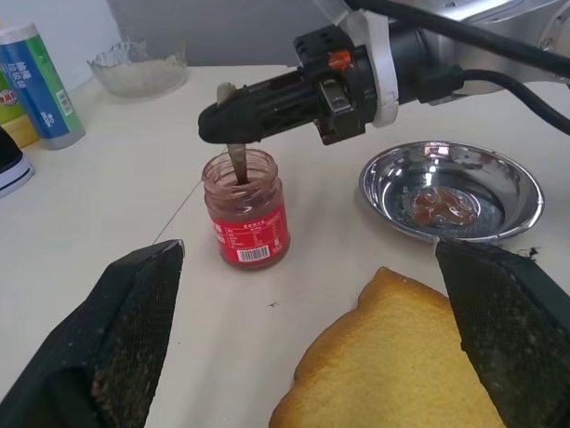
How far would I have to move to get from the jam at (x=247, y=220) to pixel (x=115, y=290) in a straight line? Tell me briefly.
Roughly 6.7 in.
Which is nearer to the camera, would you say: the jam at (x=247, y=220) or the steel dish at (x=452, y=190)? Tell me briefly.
That would be the jam.
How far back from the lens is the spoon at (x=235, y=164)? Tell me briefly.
Close to 9.4 in.
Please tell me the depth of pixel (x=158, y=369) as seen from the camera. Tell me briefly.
3.0 in.
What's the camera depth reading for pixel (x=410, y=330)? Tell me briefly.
7.9 in or so.
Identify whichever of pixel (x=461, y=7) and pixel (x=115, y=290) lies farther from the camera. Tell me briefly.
That would be pixel (x=461, y=7).
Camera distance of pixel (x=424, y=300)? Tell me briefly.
About 8.5 in from the camera.
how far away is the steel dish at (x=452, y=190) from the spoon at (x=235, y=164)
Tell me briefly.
Close to 7.5 in.
